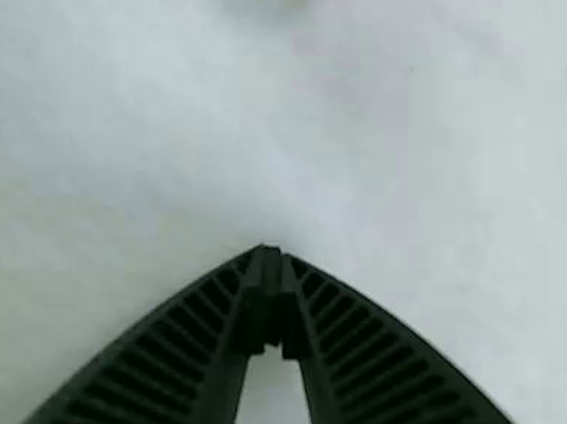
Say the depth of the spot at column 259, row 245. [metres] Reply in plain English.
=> It's 0.123 meters away.
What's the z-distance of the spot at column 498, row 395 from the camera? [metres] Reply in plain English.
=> The camera is 0.123 meters from the spot at column 498, row 395.
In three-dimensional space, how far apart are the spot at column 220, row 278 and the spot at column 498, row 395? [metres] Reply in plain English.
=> Close to 0.055 meters.
